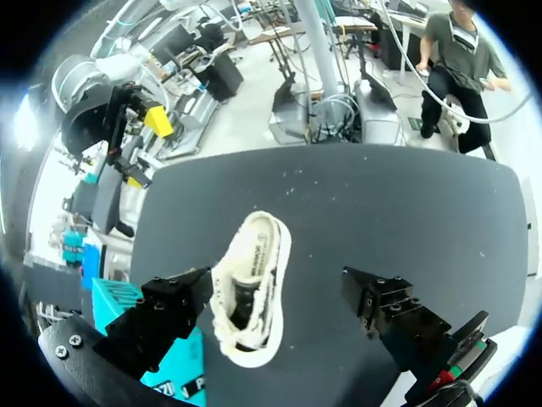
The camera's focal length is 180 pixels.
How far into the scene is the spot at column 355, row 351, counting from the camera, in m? 0.193 metres
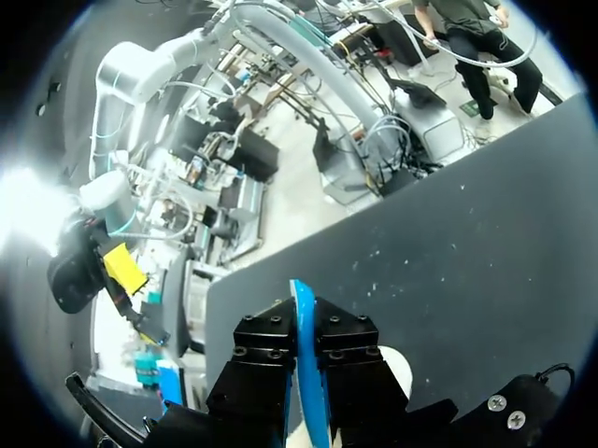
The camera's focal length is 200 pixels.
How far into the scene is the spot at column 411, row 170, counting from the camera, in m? 0.857 metres
